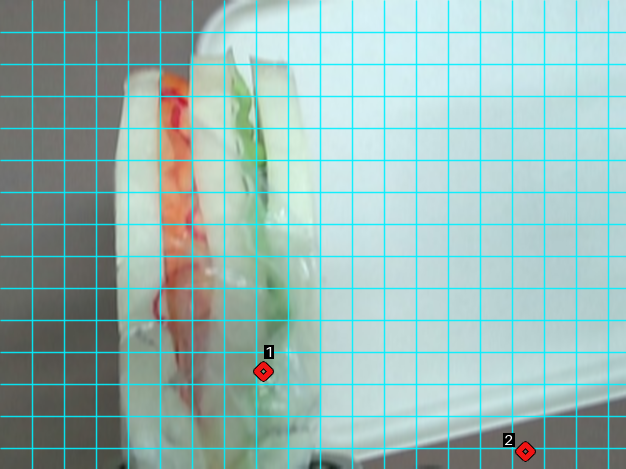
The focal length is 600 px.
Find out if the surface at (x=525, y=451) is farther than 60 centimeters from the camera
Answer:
no
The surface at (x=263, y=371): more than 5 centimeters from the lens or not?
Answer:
yes
